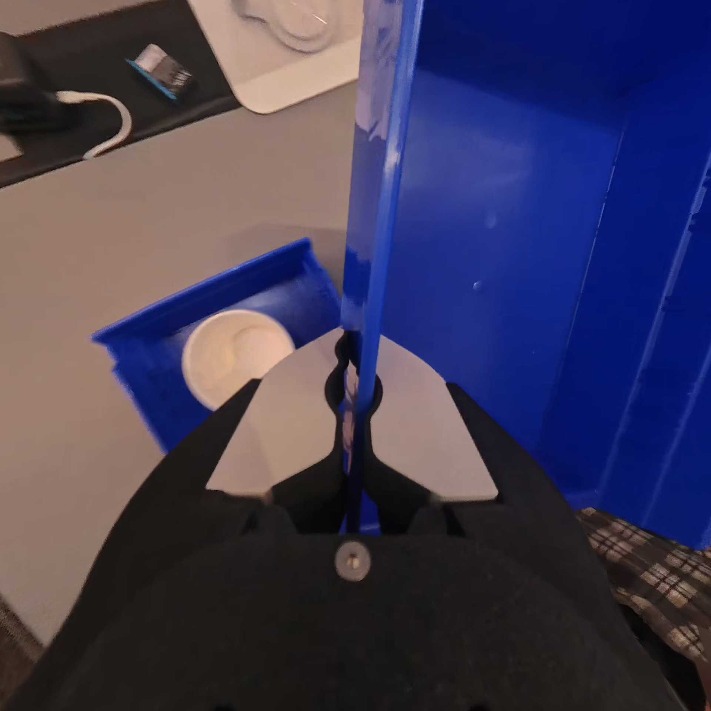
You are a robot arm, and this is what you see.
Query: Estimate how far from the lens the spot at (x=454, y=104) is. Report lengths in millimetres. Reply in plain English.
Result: The spot at (x=454, y=104) is at a depth of 164 mm.
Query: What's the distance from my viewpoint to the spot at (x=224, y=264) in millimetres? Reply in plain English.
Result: The spot at (x=224, y=264) is at a depth of 368 mm.
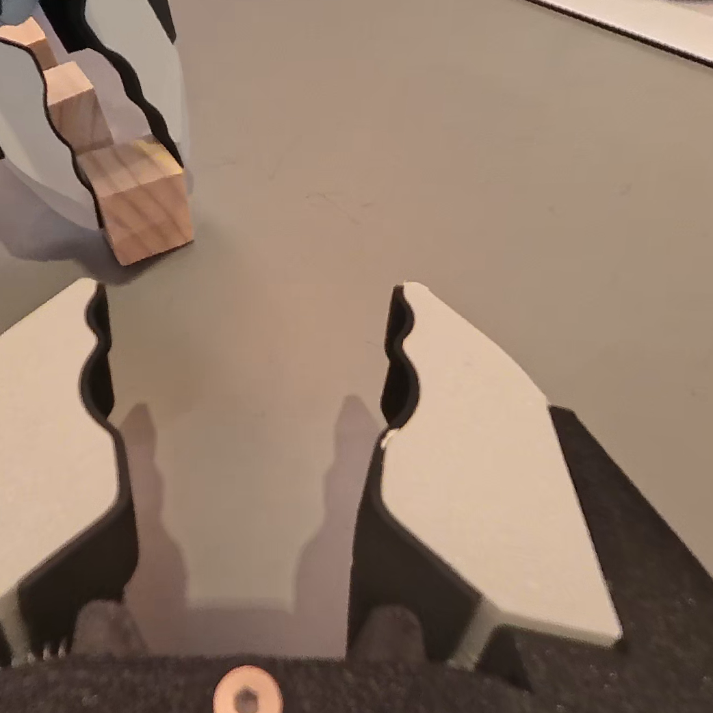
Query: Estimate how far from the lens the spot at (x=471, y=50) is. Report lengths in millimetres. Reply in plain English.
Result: The spot at (x=471, y=50) is at a depth of 350 mm.
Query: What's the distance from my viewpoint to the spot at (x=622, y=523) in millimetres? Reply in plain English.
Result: The spot at (x=622, y=523) is at a depth of 80 mm.
